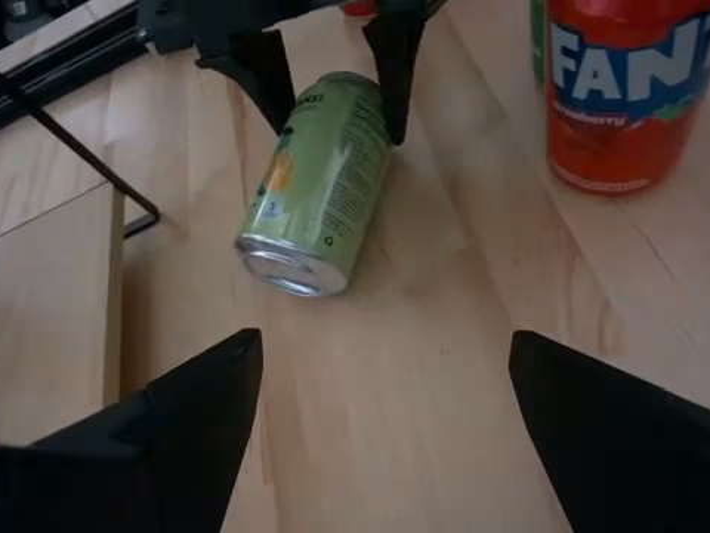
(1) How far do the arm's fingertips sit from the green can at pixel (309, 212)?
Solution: Roughly 0.139m.
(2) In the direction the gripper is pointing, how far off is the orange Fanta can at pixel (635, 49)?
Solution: Roughly 0.088m.
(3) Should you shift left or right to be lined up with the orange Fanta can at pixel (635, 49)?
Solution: Right.
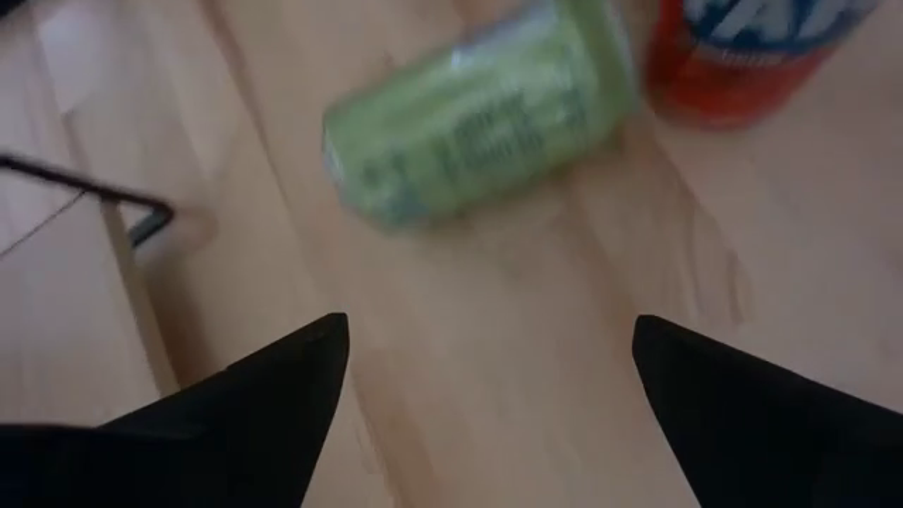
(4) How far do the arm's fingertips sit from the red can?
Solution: Roughly 0.120m.
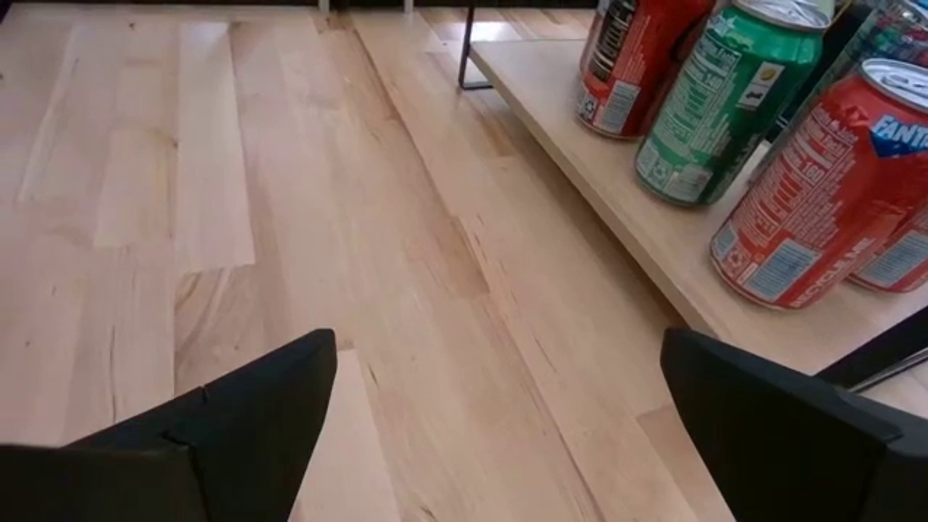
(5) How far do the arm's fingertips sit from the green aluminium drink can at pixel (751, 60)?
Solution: Roughly 0.235m.
